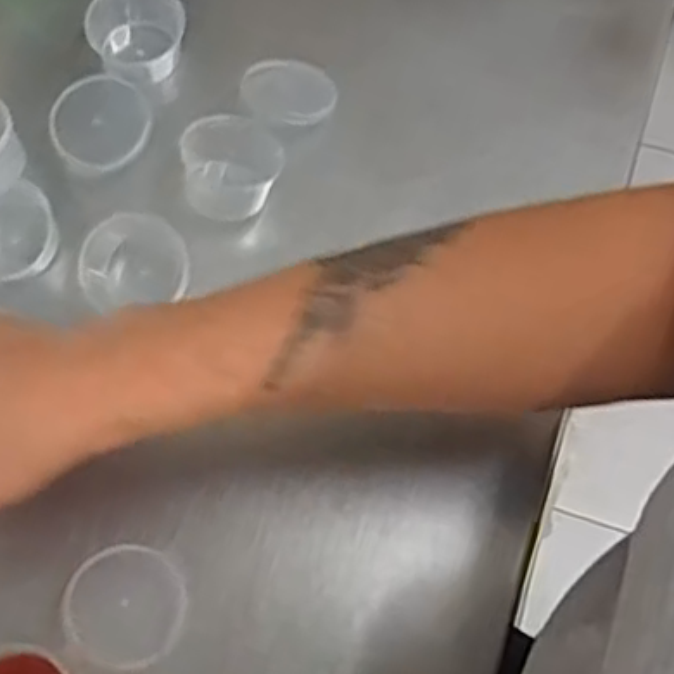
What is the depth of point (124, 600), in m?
0.400
